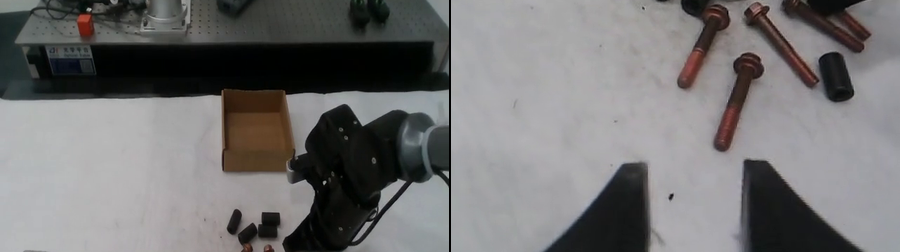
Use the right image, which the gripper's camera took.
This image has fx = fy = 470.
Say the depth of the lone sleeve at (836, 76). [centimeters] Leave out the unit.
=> 30.7
